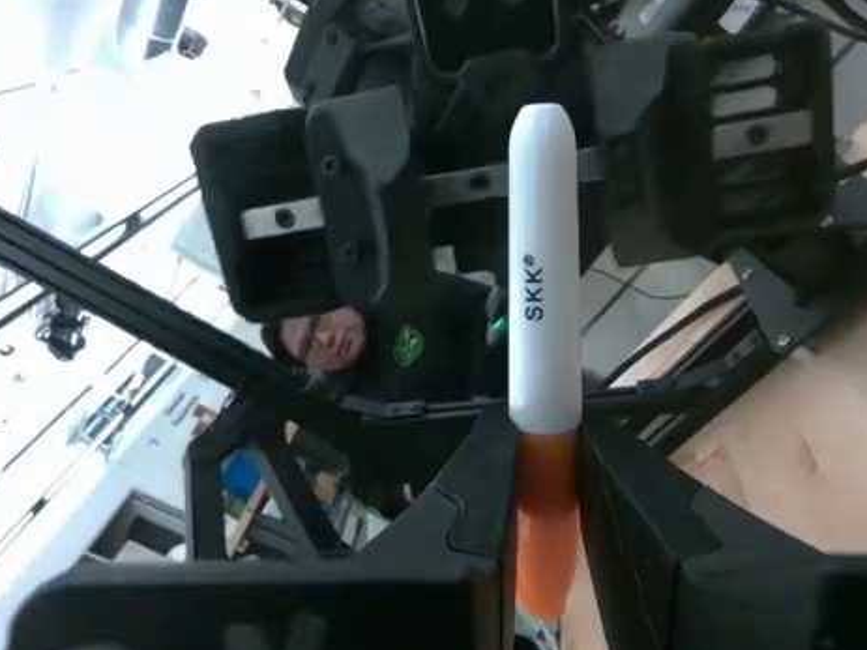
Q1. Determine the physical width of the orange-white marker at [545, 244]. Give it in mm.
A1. 11 mm

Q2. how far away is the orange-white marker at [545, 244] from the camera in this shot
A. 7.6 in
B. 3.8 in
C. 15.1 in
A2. B

